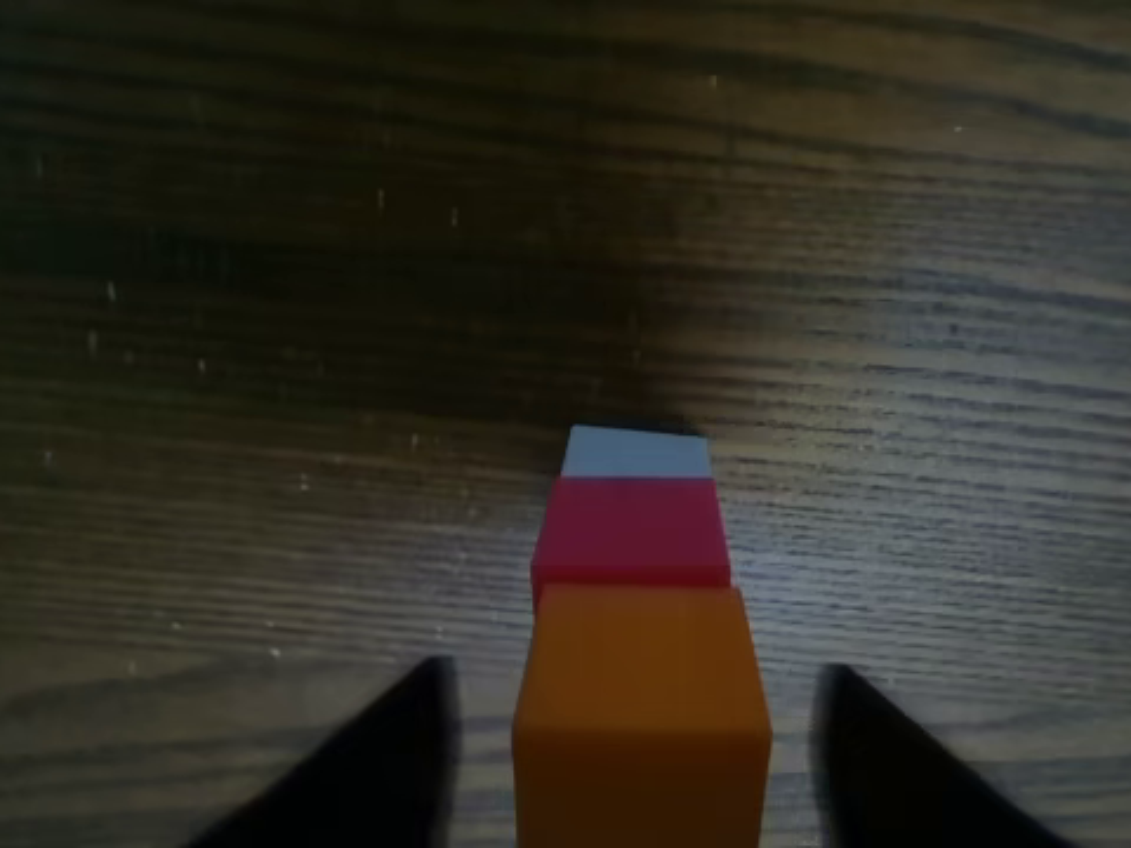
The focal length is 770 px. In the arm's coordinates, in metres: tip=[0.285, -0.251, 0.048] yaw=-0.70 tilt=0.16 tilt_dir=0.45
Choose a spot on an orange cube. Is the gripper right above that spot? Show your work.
Orange cube: pixel (642, 721)
Going straight down, the gripper lands at: (625, 708)
Error right in the picture ≈ 0.002 m
Error up in the picture ≈ 0.012 m
Picture right, in the arm's axes = (cos(yaw), sin(yaw)) = (cos(-0.70), sin(-0.70)) = (0.765, -0.644)
Picture up, in the arm's axes = (-sin(yaw), cos(yaw)) = (0.644, 0.765)
Move = error right × picture right + error up × picture up = 0.002 × (0.765, -0.644) + 0.012 × (0.644, 0.765) = (0.009, 0.008) m
New position = tip + move = (0.285, -0.251) + (0.009, 0.008) = (0.294, -0.243) m
Length of the move = √(0.009² + 0.008²) = 0.012 m
Lined up (within 0.02 m)? 0.012 < 0.02, so yes
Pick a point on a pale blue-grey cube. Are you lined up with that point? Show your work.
Pale blue-grey cube: pixel (639, 453)
Going straight down, the gripper lands at: (625, 708)
Error right in the picture ≈ 0.003 m
Error up in the picture ≈ 0.015 m
Picture right, in the arm's axes = (cos(yaw), sin(yaw)) = (cos(-0.70), sin(-0.70)) = (0.765, -0.644)
Picture up, in the arm's axes = (-sin(yaw), cos(yaw)) = (0.644, 0.765)
Move = error right × picture right + error up × picture up = 0.003 × (0.765, -0.644) + 0.015 × (0.644, 0.765) = (0.012, 0.010) m
New position = tip + move = (0.285, -0.251) + (0.012, 0.010) = (0.297, -0.241) m
Length of the move = √(0.012² + 0.010²) = 0.016 m
Lined up (within 0.02 m)? 0.016 < 0.02, so yes
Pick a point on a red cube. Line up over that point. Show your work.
Red cube: pixel (630, 531)
Going straight down, the gripper lands at: (625, 708)
Error right in the picture ≈ 0.001 m
Error up in the picture ≈ 0.016 m
Picture right, in the arm's axes = (cos(yaw), sin(yaw)) = (cos(-0.70), sin(-0.70)) = (0.765, -0.644)
Picture up, in the arm's axes = (-sin(yaw), cos(yaw)) = (0.644, 0.765)
Move = error right × picture right + error up × picture up = 0.001 × (0.765, -0.644) + 0.016 × (0.644, 0.765) = (0.011, 0.012) m
New position = tip + move = (0.285, -0.251) + (0.011, 0.012) = (0.296, -0.239) m
Length of the move = √(0.011² + 0.012²) = 0.016 m
Lined up before the move (within 0.02 m)? 0.016 < 0.02, so yes
